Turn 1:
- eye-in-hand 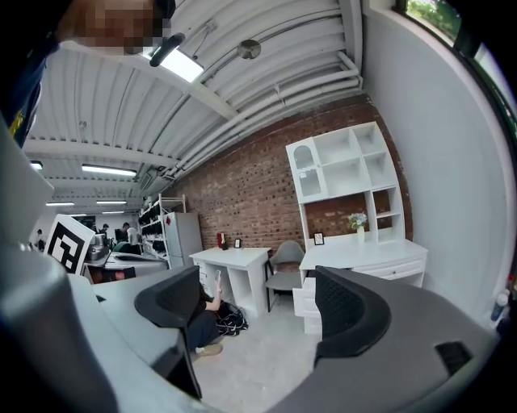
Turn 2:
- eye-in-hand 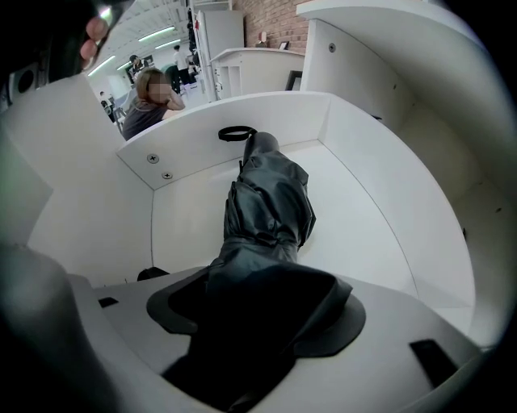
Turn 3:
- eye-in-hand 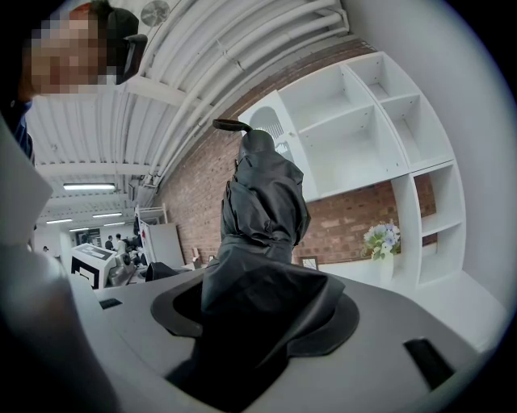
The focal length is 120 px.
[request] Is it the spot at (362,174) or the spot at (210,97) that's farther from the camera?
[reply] The spot at (210,97).
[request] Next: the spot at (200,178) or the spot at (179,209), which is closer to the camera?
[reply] The spot at (200,178).
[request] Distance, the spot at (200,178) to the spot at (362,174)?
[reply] ~1.63 metres.
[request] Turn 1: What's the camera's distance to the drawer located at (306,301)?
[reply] ~0.58 metres.
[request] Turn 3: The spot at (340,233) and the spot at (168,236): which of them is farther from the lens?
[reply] The spot at (168,236).
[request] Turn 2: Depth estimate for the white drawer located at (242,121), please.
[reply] ~0.12 metres.
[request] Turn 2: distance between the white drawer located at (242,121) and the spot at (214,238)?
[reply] ~0.14 metres.
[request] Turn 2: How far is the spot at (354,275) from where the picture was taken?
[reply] ~0.09 metres.
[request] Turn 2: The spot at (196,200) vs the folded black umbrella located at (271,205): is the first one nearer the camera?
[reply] No.
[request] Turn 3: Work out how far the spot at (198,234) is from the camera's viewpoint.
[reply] ~1.61 metres.
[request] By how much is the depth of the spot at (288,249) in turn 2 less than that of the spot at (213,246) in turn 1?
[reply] 2.13 metres.
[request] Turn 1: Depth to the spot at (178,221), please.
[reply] ~1.95 metres.
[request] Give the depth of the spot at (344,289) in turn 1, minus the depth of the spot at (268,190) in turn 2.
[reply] -0.06 metres.
